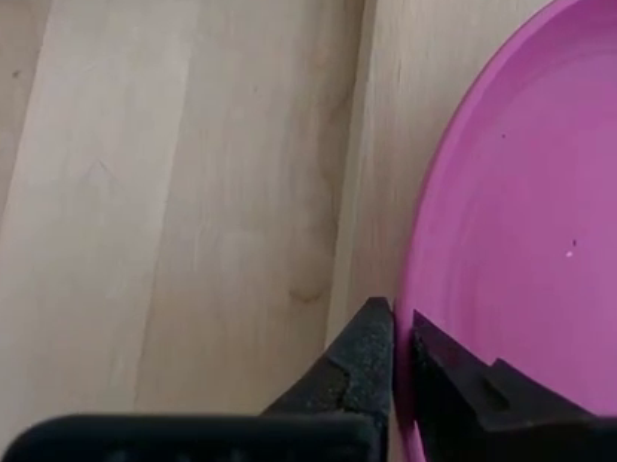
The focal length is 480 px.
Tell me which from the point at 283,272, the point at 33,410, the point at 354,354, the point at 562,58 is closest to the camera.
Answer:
the point at 354,354

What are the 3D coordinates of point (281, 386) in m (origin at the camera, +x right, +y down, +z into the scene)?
(-0.009, 0.055, 0.171)

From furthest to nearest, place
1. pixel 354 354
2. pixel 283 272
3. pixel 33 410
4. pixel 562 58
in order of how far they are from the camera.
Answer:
1. pixel 283 272
2. pixel 33 410
3. pixel 562 58
4. pixel 354 354

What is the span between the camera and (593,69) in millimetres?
130

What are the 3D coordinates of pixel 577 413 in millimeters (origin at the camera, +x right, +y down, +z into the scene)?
(33, 23, 57)

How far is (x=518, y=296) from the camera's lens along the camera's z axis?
12.7cm

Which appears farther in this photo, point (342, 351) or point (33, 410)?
point (33, 410)

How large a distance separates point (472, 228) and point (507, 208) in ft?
0.042

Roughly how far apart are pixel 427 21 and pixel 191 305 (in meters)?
0.124

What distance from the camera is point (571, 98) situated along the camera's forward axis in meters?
0.130

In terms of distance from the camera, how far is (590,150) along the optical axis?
133 millimetres

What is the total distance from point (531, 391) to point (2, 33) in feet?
0.601

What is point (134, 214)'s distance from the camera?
165mm

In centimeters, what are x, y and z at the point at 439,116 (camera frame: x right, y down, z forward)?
(4.2, -3.7, 15.2)

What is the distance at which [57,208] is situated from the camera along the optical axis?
0.159 meters

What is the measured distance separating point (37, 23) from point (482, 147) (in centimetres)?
14.9

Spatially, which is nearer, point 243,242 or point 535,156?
point 535,156

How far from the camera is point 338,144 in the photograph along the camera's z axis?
0.191 meters

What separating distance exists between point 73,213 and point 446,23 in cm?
13.8

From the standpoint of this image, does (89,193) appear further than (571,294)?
Yes

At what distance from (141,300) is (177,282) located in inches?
0.49

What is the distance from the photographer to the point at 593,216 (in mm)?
134

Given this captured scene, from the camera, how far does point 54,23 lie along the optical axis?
0.547 ft
